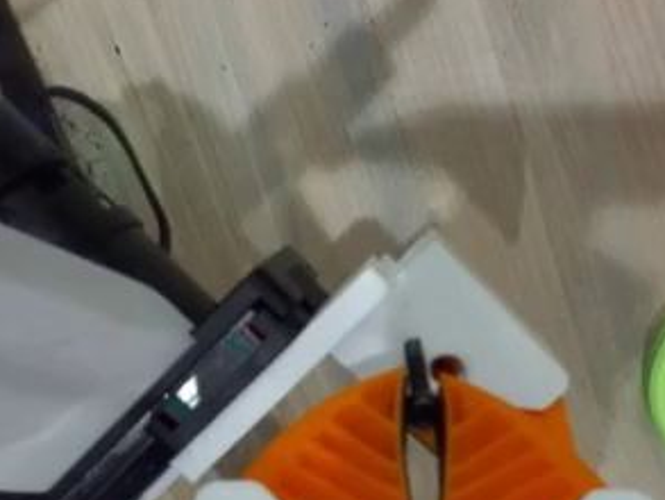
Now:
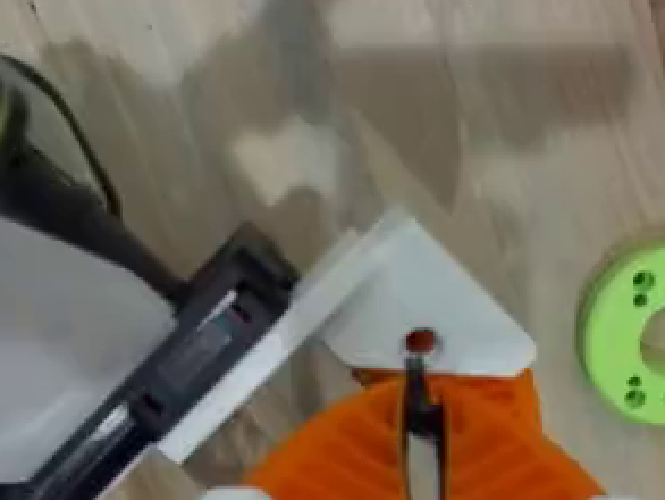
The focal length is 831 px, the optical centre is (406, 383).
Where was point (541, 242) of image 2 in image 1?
[606, 281]
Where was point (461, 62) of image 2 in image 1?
[526, 99]
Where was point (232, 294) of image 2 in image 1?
[250, 313]
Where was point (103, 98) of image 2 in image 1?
[177, 135]
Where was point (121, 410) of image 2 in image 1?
[140, 426]
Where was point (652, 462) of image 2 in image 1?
out of view
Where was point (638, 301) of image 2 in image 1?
out of view
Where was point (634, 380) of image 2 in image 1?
out of view
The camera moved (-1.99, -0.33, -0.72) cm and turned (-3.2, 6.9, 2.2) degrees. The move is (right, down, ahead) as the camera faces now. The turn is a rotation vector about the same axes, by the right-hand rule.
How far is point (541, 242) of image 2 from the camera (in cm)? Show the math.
In image 1: (606, 281)
Lens distortion: small
Without the rotation = (606, 281) rotated by (3.2, -6.9, -2.2) degrees = (499, 231)
Disparity in x = 499 - 541 = -42 px
Pixels from centre = 499 - 406 = 93 px
Depth = (focal length · move right - pixels from centre · move ahead) / disparity = (831 · (-1.99) - 93 · (-0.72)) / (-42) = (-1653.69 - (-66.96)) / (-42) = -1586.73 / (-42) = 37.8 cm
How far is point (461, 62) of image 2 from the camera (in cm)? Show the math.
In image 1: (526, 99)
Lens distortion: small
Without the rotation = (526, 99) rotated by (3.2, -6.9, -2.2) degrees = (415, 46)
Disparity in x = 415 - 461 = -46 px
Pixels from centre = 415 - 406 = 9 px
Depth = (focal length · move right - pixels from centre · move ahead) / disparity = (831 · (-1.99) - 9 · (-0.72)) / (-46) = (-1653.69 - (-6.48)) / (-46) = -1647.21 / (-46) = 35.8 cm
